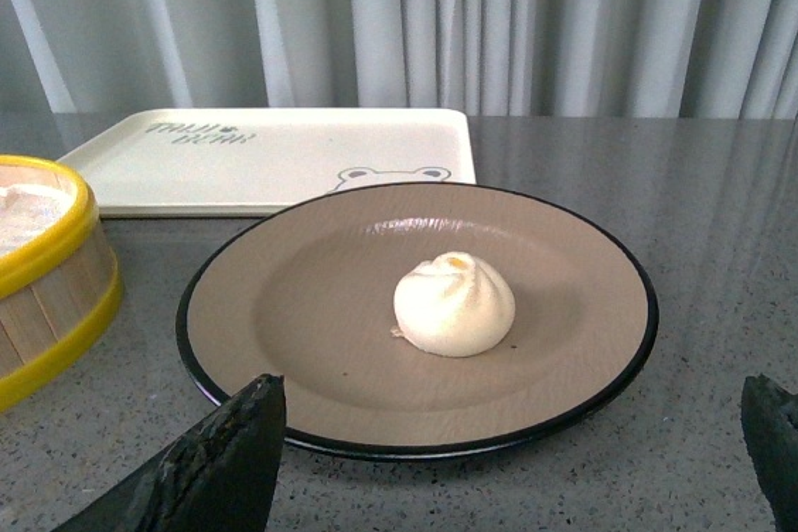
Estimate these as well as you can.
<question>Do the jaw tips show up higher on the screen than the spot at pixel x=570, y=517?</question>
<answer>yes</answer>
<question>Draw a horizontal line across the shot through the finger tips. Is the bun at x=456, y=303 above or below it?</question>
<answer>above</answer>
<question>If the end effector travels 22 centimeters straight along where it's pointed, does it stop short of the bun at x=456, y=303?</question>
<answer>no</answer>
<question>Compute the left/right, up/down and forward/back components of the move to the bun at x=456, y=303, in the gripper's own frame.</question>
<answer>0.7 centimeters left, 7.0 centimeters down, 13.3 centimeters forward</answer>
